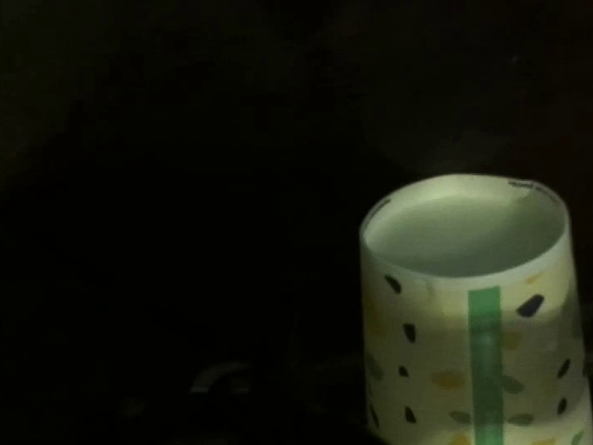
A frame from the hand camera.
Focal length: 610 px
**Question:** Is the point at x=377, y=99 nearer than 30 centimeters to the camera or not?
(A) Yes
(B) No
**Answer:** A

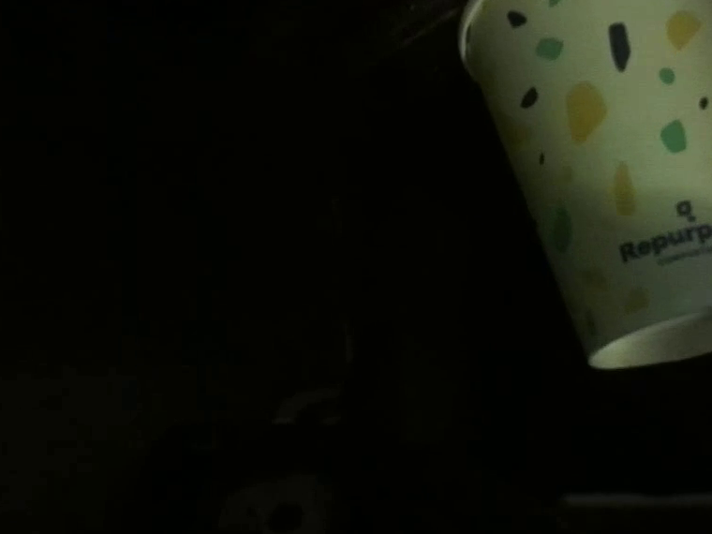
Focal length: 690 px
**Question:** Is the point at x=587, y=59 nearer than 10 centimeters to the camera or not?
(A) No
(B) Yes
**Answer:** A

